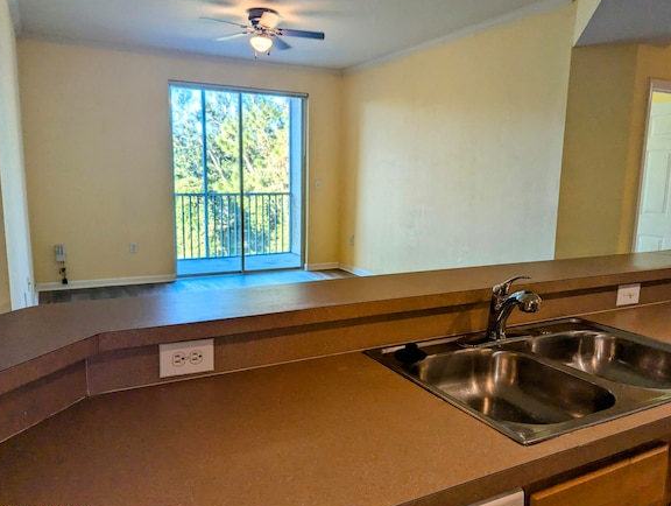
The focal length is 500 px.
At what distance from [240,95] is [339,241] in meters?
2.33

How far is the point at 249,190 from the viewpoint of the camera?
6645mm

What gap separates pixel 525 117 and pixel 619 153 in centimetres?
75

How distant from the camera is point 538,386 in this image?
57.0 inches

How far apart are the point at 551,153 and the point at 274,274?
3789mm

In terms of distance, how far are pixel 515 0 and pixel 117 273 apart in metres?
4.82

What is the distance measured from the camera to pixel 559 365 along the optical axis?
4.59ft

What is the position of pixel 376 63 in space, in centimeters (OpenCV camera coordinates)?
(49, -223, 595)

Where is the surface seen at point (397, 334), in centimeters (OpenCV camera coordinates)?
(19, 25, 152)

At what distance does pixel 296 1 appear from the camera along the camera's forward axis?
3.93 metres

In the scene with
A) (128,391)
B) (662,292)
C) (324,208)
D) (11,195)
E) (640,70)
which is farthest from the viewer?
(324,208)

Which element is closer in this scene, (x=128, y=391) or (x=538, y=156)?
(x=128, y=391)

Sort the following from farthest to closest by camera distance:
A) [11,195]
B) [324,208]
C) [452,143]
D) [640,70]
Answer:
[324,208]
[452,143]
[640,70]
[11,195]

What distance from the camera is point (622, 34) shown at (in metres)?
3.55

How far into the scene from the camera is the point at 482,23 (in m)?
4.40

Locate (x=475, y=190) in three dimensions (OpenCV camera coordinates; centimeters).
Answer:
(130, -58, 466)

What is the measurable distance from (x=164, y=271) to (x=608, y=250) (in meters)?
4.67

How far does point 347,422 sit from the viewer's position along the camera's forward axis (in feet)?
3.40

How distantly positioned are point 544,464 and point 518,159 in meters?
3.64

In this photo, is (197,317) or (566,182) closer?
(197,317)

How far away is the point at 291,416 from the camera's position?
1.06 metres

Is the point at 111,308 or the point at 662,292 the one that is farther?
the point at 662,292

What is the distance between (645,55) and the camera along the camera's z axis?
150 inches
